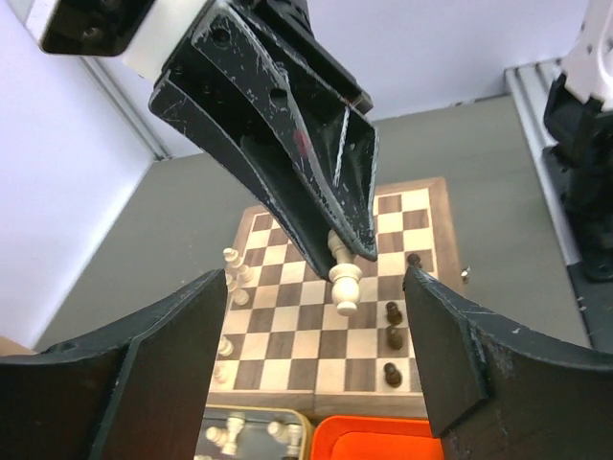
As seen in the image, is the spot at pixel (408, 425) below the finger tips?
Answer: Yes
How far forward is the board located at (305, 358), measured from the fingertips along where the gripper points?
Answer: 6 cm
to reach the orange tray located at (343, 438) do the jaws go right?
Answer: Yes
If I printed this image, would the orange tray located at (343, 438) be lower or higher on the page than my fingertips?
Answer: Lower
